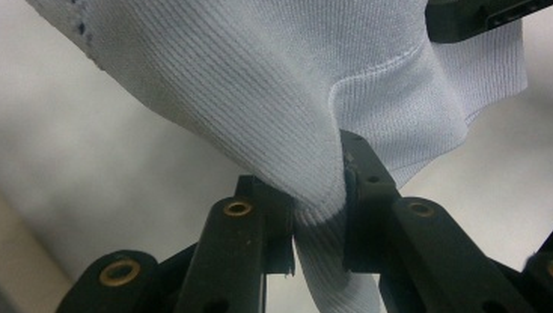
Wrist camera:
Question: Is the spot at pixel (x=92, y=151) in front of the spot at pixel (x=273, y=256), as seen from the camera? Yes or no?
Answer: No.

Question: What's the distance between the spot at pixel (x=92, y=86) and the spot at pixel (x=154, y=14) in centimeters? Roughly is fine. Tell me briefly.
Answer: Straight line: 18 cm.

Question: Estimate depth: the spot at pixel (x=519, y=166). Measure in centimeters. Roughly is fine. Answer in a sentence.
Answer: I'd estimate 26 cm.

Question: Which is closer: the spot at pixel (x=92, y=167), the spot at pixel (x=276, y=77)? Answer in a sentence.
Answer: The spot at pixel (x=276, y=77) sits closer.

